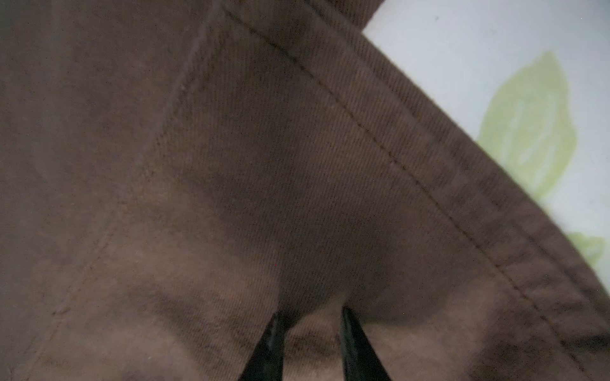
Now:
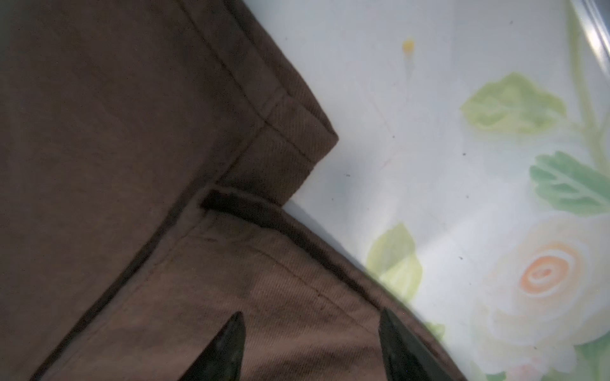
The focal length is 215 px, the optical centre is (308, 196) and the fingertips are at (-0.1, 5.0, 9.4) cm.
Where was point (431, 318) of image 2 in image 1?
[580, 226]
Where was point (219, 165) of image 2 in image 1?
out of view
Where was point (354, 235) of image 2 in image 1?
[468, 80]
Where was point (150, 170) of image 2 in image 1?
out of view
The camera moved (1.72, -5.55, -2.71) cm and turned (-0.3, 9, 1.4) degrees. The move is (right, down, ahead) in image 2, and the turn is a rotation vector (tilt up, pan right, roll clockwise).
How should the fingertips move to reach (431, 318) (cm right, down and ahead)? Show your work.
Same point in image 1: (580, 226)
Lens distortion: small
Without the rotation = (580, 226) rotated by (0.3, -9, -1.4) degrees = (507, 215)
Shift in y = 215 - 318 = -103 px
Pixels from centre = 215 - 196 = 19 px
Depth = (focal length × move down - pixels from centre × move ahead) / shift = (215 × (-5.55) - 19 × (-2.71)) / (-103) = (-1193.25 - (-51.49)) / (-103) = -1141.76 / (-103) = 11.1 cm
Right of the camera ≈ 6.4 cm
Down from the camera ≈ 5.9 cm
Offset = (right, down, depth) - fingertips = (6.4, 5.9, 11.1) - (-0.1, 5.0, 9.4) = (6.5, 0.9, 1.7) cm
Is that point where the fingertips would close? no
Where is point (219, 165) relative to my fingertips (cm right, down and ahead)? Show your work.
Same point in image 1: out of view, so can't triangulate
Depth ≈ 9.2 cm
Right of the camera = (x - centre x) × depth / focal length = (219 - 308) × 9.2 / 215 = -3.8 cm
Down from the camera = (y - centre y) × depth / focal length = (165 - 196) × 9.2 / 215 = -1.3 cm
Offset = (right, down, depth) - fingertips = (-3.8, -1.3, 9.2) - (-0.1, 5.0, 9.4) = (-3.7, -6.3, -0.2) cm
Is that point where the fingertips would close? no
